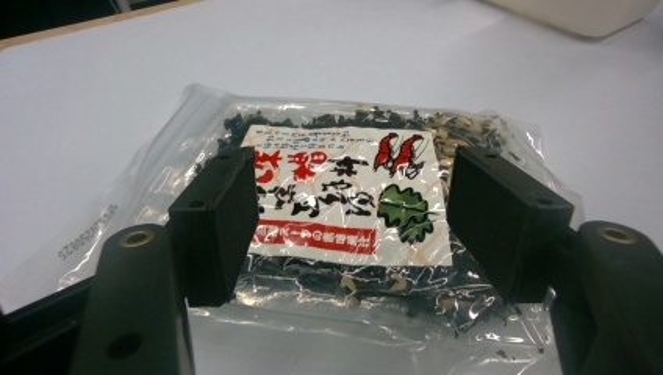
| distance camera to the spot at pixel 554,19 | 368 millimeters |
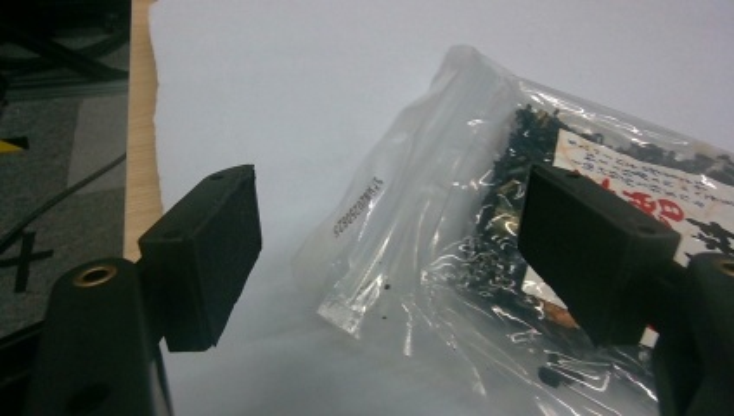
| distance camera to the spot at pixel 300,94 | 207 millimeters |
